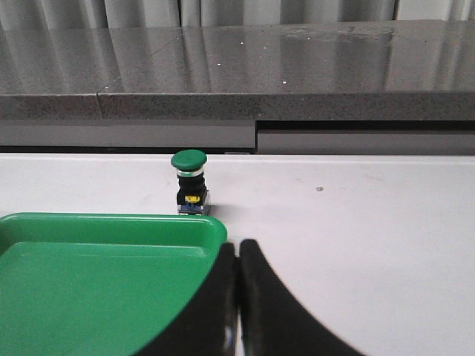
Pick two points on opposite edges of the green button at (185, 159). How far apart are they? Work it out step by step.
True size ≈ 3.7 cm
Edge pixels: (171, 159), (206, 159)
Apparent size = 206 - 171 = 35 px
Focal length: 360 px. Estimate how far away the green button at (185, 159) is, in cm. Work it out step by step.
Distance from the camera = focal length · true size / apparent size = 360 · 3.7 / 35 = 38.1 cm
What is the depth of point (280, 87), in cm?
52.1
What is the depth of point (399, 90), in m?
0.48
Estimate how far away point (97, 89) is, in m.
0.54
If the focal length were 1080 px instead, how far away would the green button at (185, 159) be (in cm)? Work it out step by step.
Distance from the camera = focal length · true size / apparent size = 1080 · 3.7 / 35 = 114.2 cm
